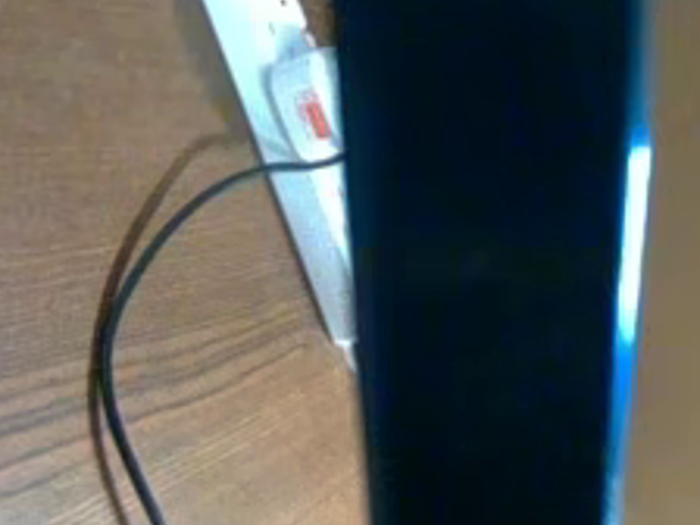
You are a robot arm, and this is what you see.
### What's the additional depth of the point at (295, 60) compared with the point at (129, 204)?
About 6.8 centimeters

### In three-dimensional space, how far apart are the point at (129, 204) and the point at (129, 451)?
About 10.1 centimeters

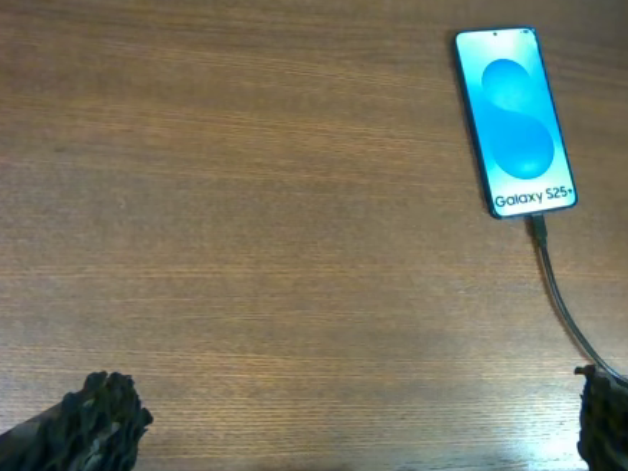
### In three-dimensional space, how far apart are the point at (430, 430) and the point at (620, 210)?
About 23.8 centimeters

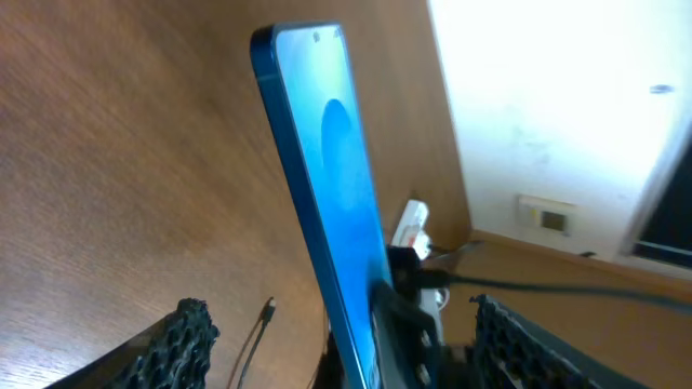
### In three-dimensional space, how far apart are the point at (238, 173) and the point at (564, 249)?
About 92.5 centimeters

